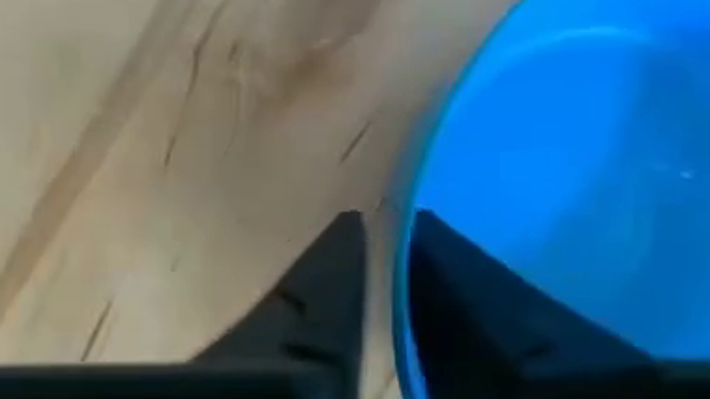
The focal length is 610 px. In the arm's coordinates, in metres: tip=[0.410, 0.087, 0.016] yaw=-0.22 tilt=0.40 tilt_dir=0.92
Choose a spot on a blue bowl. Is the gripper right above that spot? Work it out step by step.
Blue bowl: pixel (671, 160)
Going straight down, the gripper lands at: (366, 219)
Error right in the picture ≈ 0.068 m
Error up in the picture ≈ 0.012 m
Picture right, in the arm's axes = (cos(yaw), sin(yaw)) = (cos(-0.22), sin(-0.22)) = (0.976, -0.218)
Picture up, in the arm's axes = (-sin(yaw), cos(yaw)) = (0.218, 0.976)
Move = error right × picture right + error up × picture up = 0.068 × (0.976, -0.218) + 0.012 × (0.218, 0.976) = (0.069, -0.003) m
New position = tip + move = (0.410, 0.087) + (0.069, -0.003) = (0.479, 0.084) m
Distance to move = √(0.069² + (-0.003)²) = 0.069 m
Lined up (within 0.02 m)? 0.069 ≥ 0.02, so no
